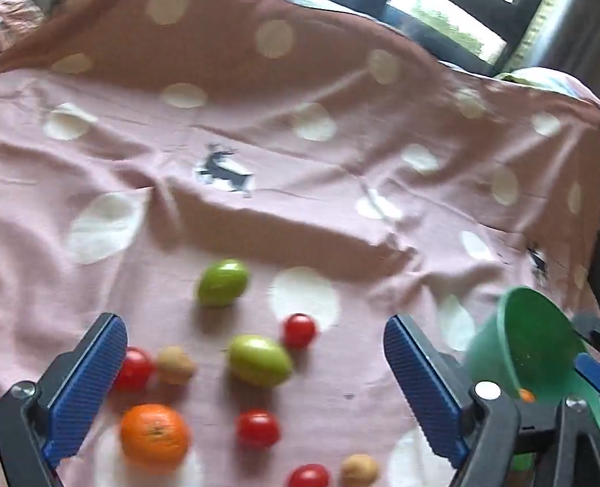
Estimate the distance between the camera and the pink tablecloth @ column 156, row 204.
Answer: Depth: 11.0 inches.
Estimate the distance between the camera and the spot at column 301, row 72.
Answer: Depth: 20.4 inches.
Estimate the distance between the camera and the spot at column 139, row 16.
Answer: Depth: 17.0 inches.
Estimate the distance between the camera and the spot at column 60, row 116.
Answer: Depth: 12.6 inches.
Estimate the distance between the camera and the spot at column 430, row 103.
Answer: Depth: 23.1 inches.
Estimate the distance between the camera and the spot at column 423, row 88.
Answer: Depth: 23.1 inches.
How far is the spot at column 430, row 103 located from the pink tablecloth @ column 156, row 204?
Answer: Best guess: 21.0 inches.
Can you tell me whether the spot at column 9, row 320 or the spot at column 135, row 97 is closer to the camera?
Answer: Should be the spot at column 9, row 320.
